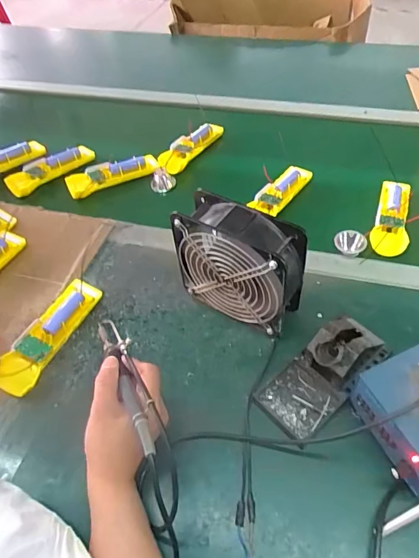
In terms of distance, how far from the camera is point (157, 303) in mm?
540

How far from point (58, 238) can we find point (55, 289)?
0.085 meters

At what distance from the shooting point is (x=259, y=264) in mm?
422

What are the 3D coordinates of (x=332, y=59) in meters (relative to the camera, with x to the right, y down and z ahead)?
(0.298, -0.532, 1.003)

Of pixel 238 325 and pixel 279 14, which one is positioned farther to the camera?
pixel 279 14

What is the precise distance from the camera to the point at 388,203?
61.9 centimetres

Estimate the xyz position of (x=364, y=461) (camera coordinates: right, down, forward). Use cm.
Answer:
(15.7, 18.4, 41.6)

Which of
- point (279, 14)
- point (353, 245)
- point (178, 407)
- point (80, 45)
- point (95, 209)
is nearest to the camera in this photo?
point (178, 407)

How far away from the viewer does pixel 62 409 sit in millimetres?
457

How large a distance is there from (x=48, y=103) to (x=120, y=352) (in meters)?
0.600

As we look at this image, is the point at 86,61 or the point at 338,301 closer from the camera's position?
the point at 338,301

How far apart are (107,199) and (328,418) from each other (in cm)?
46.2

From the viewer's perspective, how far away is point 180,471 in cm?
41.7

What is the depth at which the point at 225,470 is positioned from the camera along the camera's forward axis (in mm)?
416

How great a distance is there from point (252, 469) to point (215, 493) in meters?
0.043

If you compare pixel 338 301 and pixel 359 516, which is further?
pixel 338 301

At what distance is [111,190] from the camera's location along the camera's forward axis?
680mm

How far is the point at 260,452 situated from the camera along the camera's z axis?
42.5cm

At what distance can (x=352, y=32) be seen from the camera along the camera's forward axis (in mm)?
1133

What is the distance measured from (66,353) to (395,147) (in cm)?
73.5

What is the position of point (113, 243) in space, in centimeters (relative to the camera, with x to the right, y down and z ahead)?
(-13.6, -5.0, 59.9)

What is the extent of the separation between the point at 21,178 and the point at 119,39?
0.504 meters

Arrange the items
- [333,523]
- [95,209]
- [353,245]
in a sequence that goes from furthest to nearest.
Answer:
[95,209] → [353,245] → [333,523]
